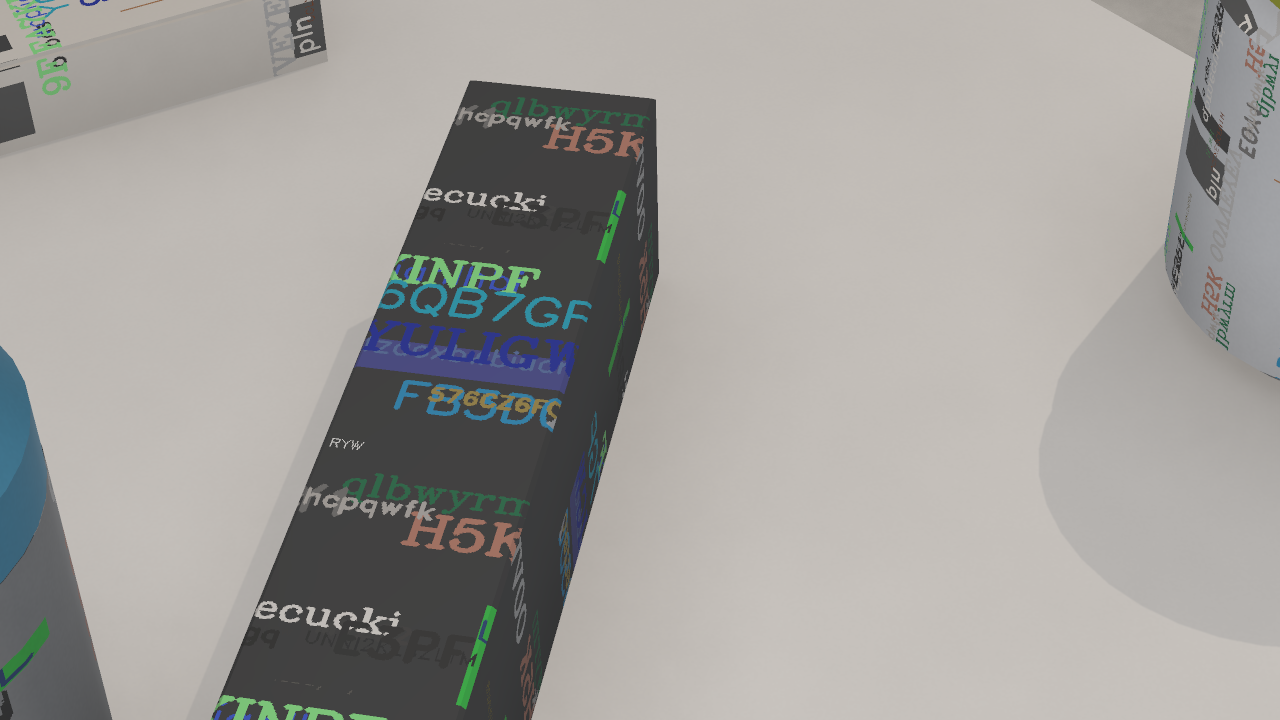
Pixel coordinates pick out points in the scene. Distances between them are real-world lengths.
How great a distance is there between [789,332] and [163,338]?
0.423 ft

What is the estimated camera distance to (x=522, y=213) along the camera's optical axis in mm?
465

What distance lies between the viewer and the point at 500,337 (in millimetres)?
440

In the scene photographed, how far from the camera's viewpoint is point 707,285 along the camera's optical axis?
520mm

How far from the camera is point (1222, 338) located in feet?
1.618

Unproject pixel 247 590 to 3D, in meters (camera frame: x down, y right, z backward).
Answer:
(0.043, -0.073, -0.460)

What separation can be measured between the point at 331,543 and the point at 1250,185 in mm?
188

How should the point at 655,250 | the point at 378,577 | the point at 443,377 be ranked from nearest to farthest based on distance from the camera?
the point at 378,577 → the point at 443,377 → the point at 655,250

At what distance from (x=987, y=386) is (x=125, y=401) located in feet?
0.567

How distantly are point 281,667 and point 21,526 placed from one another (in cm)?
4.9

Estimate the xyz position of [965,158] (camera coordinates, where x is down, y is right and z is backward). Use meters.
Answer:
(-0.045, 0.072, -0.550)

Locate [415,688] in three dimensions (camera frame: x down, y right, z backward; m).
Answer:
(0.050, -0.034, -0.381)

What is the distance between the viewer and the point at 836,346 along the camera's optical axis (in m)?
0.506

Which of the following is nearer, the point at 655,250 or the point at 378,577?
the point at 378,577

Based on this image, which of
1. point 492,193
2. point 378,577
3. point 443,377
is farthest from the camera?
point 492,193

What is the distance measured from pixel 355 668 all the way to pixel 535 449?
54mm

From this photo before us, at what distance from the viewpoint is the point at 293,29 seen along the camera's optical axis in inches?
22.49

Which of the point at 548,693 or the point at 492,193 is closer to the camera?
the point at 548,693

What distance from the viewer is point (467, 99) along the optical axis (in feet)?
1.612

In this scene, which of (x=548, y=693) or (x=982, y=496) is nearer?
(x=548, y=693)

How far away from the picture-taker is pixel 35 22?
555 mm

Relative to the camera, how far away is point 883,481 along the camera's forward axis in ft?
1.566

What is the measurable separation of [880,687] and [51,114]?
0.238 meters
